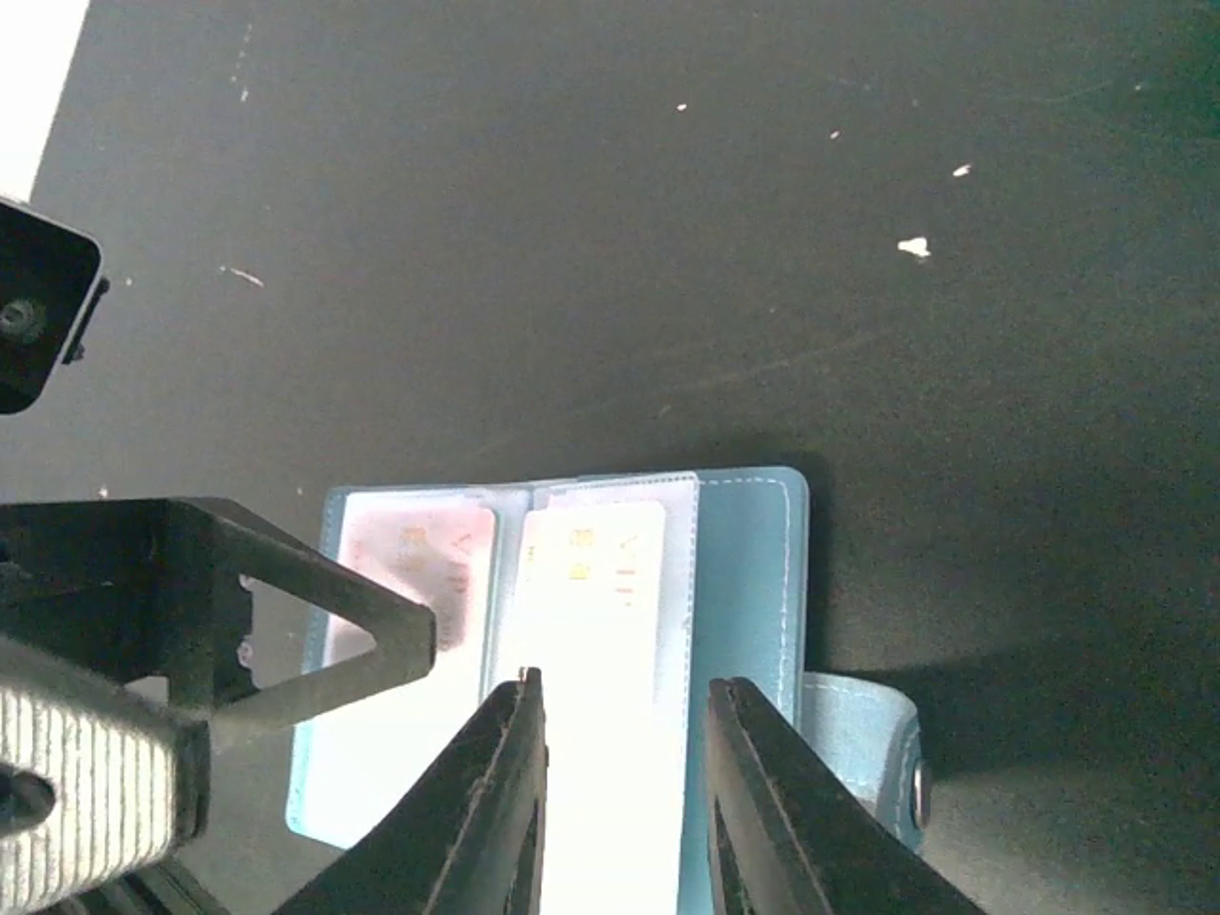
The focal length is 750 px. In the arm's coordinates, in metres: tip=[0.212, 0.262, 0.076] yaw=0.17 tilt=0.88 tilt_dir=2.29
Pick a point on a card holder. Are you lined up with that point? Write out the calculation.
Card holder: pixel (748, 574)
Spot straight below the gripper: (800, 699)
Offset right in the image ≈ -0.007 m
Offset up in the image ≈ 0.025 m
Image right, in the arm's axes = (cos(yaw), sin(yaw)) = (cos(0.17), sin(0.17)) = (0.986, 0.169)
Image up, in the arm's axes = (-sin(yaw), cos(yaw)) = (-0.169, 0.986)
Move = offset right · image right + offset up · image up = -0.007 · (0.986, 0.169) + 0.025 · (-0.169, 0.986) = (-0.011, 0.023) m
Target = tip + move = (0.212, 0.262) + (-0.011, 0.023) = (0.201, 0.285) m
Length of the move = √((-0.011)² + 0.023²) = 0.025 m
Lined up (within 0.02 m)? 0.025 ≥ 0.02, so no
